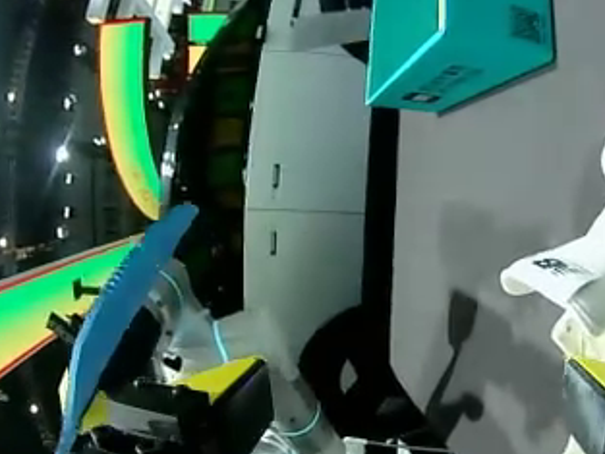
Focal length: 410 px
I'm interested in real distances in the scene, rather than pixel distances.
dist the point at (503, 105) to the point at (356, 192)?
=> ~2157 millimeters
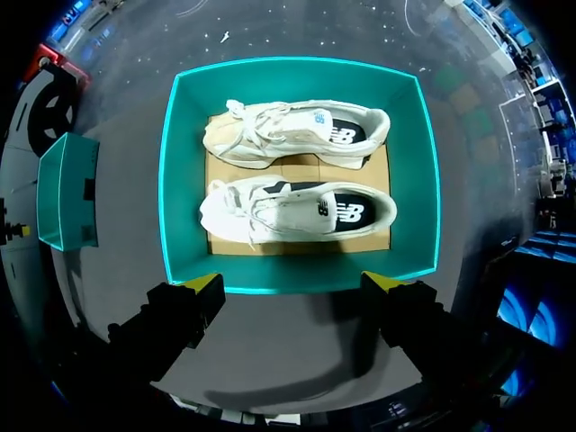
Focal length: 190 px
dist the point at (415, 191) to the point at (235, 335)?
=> ~453 millimeters
